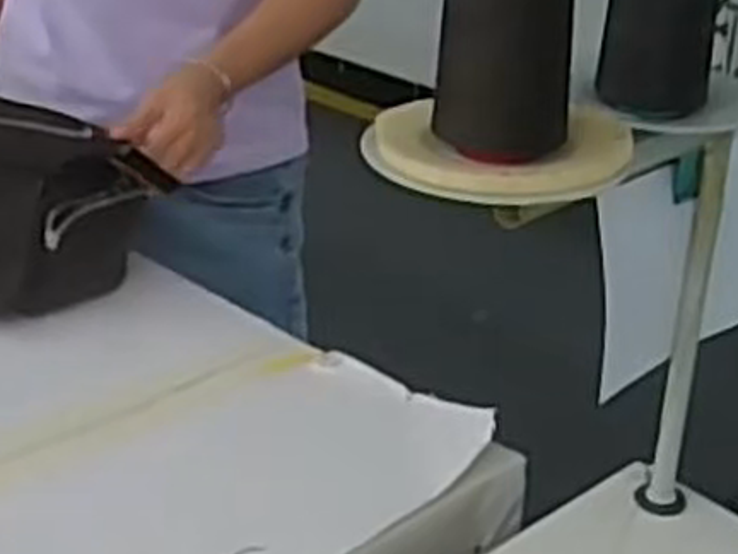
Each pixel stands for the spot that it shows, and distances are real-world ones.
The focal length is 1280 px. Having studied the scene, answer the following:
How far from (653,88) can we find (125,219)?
0.589 meters

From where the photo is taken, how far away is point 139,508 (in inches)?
35.45

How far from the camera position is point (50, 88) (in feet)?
4.148

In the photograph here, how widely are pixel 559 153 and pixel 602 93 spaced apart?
0.112 meters

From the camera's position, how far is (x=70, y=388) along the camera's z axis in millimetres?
1057

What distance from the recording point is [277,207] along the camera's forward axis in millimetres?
1345

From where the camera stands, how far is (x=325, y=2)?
1302mm

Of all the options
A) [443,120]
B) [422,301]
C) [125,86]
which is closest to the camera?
[443,120]

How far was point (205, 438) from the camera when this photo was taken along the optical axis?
0.983 metres

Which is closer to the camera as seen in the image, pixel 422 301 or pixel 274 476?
pixel 274 476

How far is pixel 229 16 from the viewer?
49.48 inches

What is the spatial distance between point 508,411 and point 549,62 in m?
0.945

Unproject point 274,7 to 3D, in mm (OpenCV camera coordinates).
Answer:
(-91, -263, 1275)

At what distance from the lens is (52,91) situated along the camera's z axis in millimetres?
1264

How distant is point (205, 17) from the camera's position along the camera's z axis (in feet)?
4.104

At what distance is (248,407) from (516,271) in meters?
0.542

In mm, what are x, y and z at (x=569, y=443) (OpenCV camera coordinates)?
(230, 191, 1458)

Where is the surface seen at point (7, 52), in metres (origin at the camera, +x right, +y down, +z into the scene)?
(-0.364, -0.229, 1.355)

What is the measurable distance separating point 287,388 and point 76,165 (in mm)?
265

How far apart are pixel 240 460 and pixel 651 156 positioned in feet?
1.311

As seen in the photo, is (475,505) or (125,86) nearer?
(475,505)

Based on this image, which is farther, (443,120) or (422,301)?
(422,301)

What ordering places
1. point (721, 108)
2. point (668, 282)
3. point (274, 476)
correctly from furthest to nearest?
point (274, 476) > point (668, 282) > point (721, 108)
